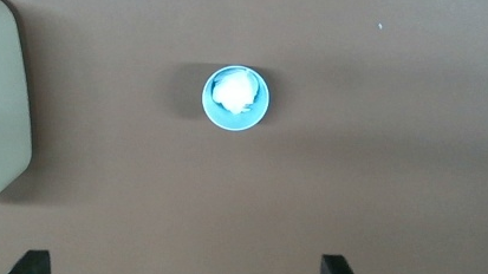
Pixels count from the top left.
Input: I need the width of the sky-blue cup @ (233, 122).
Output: 0.084 m.
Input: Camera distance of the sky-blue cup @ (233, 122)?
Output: 0.578 m.
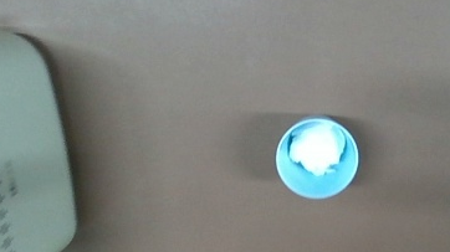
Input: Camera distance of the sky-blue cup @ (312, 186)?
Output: 0.499 m.
